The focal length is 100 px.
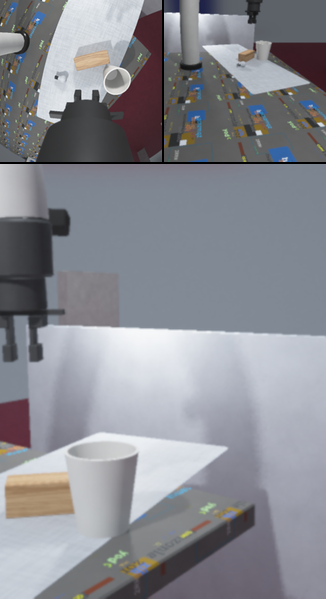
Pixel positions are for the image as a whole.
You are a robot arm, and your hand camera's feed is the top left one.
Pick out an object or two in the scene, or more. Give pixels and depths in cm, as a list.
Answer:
- block [91, 60]: 27.0 cm
- bulb [61, 78]: 31.1 cm
- cup [115, 79]: 31.0 cm

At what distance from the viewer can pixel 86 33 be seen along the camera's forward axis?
10.93 inches

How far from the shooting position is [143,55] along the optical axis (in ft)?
0.948

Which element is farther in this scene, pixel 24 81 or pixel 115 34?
pixel 24 81

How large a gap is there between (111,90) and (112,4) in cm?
28.2

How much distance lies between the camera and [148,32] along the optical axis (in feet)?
3.180

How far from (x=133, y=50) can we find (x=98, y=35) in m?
0.132

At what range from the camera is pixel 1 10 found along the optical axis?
0.237 meters

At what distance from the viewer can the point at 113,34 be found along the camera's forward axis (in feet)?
0.896

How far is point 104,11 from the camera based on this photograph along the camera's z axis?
24.6cm

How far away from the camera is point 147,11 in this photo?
1.368 feet

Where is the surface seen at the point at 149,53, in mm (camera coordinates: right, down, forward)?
(256, -102, 284)

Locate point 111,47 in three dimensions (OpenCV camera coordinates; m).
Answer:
(0.100, -0.110, 0.289)

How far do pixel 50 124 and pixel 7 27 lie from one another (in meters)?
0.485

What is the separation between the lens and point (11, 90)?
1.215 ft

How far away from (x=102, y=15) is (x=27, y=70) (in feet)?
1.083
